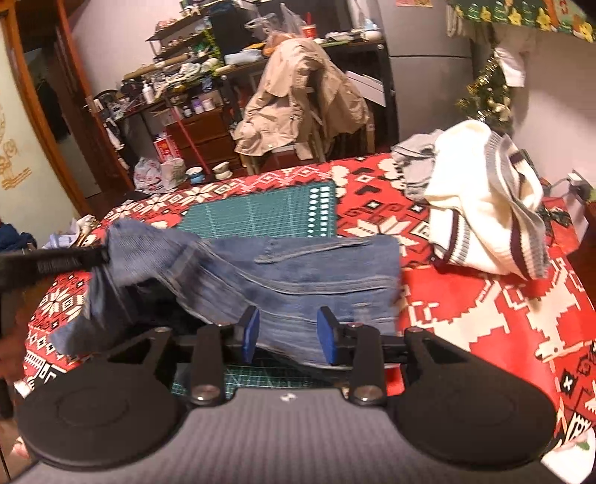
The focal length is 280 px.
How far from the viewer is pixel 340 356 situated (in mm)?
89

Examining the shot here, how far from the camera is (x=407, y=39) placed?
1.040m

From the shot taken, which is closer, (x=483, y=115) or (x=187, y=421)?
(x=187, y=421)

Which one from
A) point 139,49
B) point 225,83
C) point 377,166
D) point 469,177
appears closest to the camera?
point 469,177

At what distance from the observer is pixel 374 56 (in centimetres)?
122.6

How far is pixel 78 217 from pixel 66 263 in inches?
81.09

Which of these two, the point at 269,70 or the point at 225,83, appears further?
the point at 225,83

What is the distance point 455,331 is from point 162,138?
2344 millimetres

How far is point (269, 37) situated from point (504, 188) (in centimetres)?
160.7

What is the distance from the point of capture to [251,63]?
1335mm

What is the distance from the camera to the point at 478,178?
26.3 centimetres

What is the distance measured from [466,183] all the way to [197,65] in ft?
6.268

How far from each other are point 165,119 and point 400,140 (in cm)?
165.7

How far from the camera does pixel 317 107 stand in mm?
1049

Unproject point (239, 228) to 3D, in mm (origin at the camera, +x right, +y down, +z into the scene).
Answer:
(-78, -29, 444)

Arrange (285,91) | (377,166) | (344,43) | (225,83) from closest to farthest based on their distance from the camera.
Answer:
(377,166), (285,91), (344,43), (225,83)

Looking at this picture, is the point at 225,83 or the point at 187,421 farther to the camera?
the point at 225,83

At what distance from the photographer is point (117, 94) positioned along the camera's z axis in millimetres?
1867

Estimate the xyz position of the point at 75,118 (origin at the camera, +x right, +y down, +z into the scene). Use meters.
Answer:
(-2.260, -1.350, 2.063)

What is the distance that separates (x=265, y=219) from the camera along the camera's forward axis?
0.444 m

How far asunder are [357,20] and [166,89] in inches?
56.64

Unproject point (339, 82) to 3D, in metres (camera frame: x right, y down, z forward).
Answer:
(0.205, -0.648, 0.947)

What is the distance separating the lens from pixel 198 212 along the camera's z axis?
52.2cm
